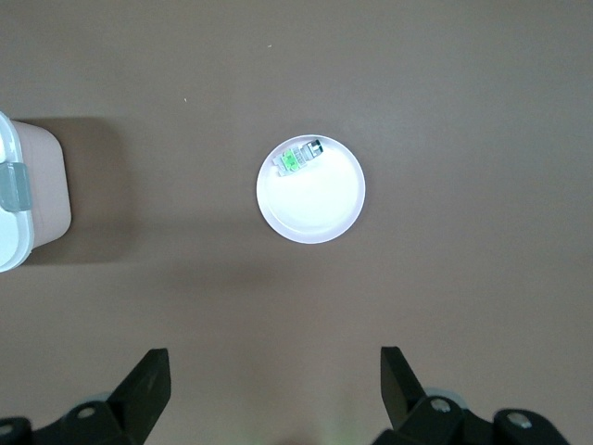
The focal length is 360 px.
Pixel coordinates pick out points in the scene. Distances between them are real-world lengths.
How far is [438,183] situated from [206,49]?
456 mm

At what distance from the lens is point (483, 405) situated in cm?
69.1

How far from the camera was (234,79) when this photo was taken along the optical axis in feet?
1.973

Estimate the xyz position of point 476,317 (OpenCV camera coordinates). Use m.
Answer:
(0.331, 0.174, 0.662)

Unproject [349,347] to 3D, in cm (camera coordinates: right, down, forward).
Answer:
(9.7, 23.2, 67.5)

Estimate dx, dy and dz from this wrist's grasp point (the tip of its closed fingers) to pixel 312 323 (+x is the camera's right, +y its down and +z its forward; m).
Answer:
(0.037, 0.125, 0.504)

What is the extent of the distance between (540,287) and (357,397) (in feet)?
1.307

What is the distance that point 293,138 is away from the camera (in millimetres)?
599

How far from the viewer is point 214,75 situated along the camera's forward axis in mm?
601

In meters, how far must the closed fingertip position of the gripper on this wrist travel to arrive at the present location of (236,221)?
0.490

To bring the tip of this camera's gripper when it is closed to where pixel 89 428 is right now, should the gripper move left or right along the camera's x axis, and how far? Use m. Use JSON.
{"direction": "left", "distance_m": 0.046}

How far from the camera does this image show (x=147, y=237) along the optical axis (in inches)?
25.43

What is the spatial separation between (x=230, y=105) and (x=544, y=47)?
53.0 cm

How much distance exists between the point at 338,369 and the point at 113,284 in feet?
1.482

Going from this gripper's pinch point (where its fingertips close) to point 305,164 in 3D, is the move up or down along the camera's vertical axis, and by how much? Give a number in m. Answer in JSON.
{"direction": "up", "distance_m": 0.158}

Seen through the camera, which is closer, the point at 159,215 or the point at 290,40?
the point at 290,40

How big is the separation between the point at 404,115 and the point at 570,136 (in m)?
0.288

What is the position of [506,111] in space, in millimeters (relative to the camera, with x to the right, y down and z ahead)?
(353, -191, 604)

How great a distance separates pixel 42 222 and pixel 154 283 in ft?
0.669

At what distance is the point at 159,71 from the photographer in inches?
23.64

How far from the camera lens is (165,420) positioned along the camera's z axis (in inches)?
27.70

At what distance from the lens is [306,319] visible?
26.25 inches

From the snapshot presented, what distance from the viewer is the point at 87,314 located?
67.1 centimetres

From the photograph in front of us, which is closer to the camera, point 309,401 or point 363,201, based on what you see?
point 363,201
